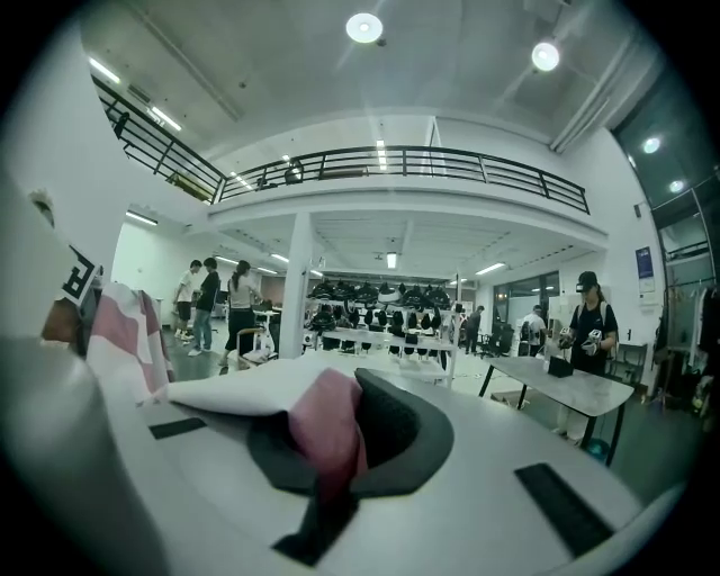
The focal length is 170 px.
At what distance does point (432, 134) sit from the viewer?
9.932 feet

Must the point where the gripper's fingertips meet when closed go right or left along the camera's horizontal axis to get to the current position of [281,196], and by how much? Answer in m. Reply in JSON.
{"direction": "left", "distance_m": 1.124}

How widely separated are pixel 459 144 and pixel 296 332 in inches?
164.90

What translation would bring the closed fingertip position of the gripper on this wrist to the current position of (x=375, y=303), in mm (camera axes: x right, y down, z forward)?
(242, 189, 1966)

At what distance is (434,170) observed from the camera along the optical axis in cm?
227.0

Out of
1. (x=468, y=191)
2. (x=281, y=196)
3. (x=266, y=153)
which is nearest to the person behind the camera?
(x=468, y=191)

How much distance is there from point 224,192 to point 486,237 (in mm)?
5755

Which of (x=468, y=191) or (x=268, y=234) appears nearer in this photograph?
(x=468, y=191)

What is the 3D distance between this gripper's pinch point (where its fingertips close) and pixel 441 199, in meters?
2.42

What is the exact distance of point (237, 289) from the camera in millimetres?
2105

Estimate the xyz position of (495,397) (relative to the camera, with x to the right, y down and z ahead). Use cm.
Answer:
(224.1, 183.6, 198.1)

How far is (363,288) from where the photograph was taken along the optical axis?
2.23 metres

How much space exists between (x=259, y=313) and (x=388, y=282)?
5026 millimetres

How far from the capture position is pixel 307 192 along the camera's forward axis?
7.368 feet

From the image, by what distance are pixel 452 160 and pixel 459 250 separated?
2123 mm

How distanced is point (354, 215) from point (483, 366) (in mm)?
4912

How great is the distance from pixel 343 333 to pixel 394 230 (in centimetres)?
212.5

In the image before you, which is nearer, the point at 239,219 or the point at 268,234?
the point at 239,219

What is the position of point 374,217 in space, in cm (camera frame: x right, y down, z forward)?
(25.4, -92.4, 230.3)

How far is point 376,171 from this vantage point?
2463 mm

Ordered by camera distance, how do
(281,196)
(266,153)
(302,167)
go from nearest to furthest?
(281,196) < (302,167) < (266,153)

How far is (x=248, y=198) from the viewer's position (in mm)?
2495

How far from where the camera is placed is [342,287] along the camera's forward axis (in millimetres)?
2243

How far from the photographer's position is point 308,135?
453.2cm

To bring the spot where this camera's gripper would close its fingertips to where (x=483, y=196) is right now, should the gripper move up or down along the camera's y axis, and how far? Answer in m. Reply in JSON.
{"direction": "up", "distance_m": 1.188}

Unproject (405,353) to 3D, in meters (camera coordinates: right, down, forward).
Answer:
(0.787, 1.118, 2.544)

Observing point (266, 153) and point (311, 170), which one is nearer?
point (311, 170)
